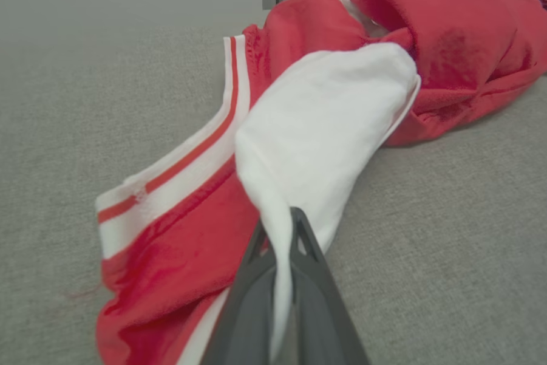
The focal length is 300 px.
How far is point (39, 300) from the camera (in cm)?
11.1
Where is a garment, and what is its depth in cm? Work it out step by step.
Position in the image: (324, 116)
Opposite edges: (236, 146), (344, 205)
Apparent size = √((344 - 236)² + (205 - 146)²) = 123 px
Real size ≈ 4.7 cm
Depth = focal length · real size / apparent size = 300 · 4.7 / 123 = 11.5 cm
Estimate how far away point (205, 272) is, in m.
0.105
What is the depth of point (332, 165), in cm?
11.3
